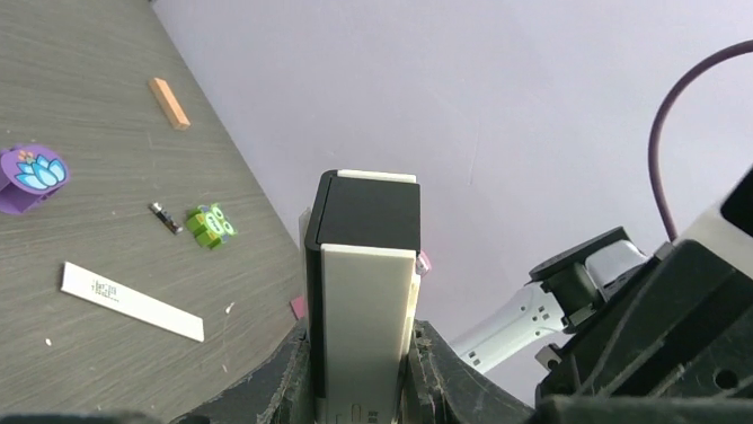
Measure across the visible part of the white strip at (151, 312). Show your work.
Actual size ≈ 14.8 cm
Opposite edges: (63, 275), (203, 334)
Size in the image = √((203 − 63)² + (334 − 275)²) = 152 px
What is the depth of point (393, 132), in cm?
82.6
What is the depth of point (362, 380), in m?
0.119
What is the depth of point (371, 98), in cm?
82.5
